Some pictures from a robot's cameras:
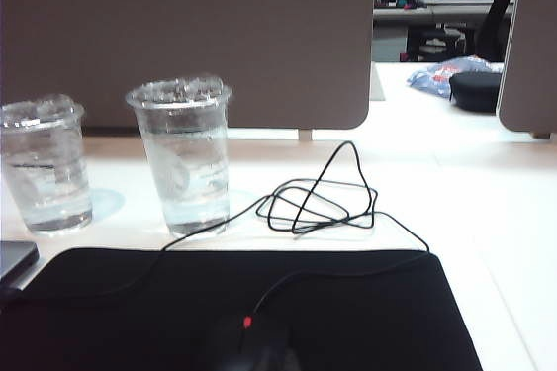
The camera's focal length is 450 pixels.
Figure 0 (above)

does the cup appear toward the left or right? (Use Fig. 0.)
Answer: left
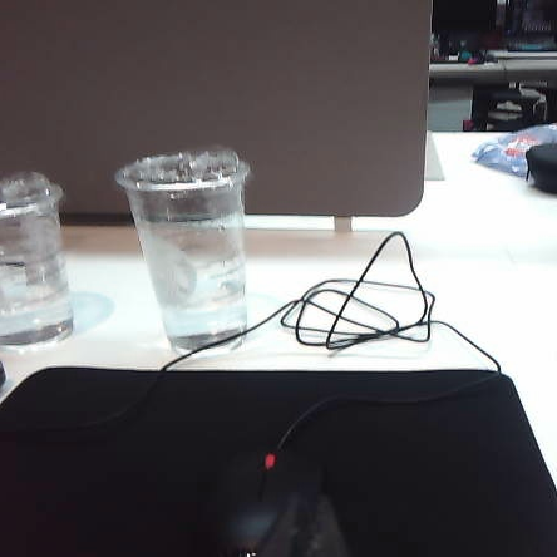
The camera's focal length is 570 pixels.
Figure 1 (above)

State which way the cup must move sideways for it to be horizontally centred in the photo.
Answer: right
